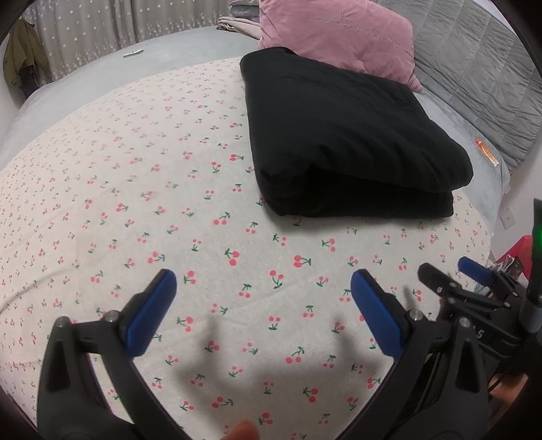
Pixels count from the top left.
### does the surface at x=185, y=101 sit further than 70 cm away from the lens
no

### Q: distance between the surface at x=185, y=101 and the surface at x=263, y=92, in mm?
175

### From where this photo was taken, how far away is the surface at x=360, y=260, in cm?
19.0

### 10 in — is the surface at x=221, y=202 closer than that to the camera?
yes

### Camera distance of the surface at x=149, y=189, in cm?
21.1

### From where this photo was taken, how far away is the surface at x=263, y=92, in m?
0.220

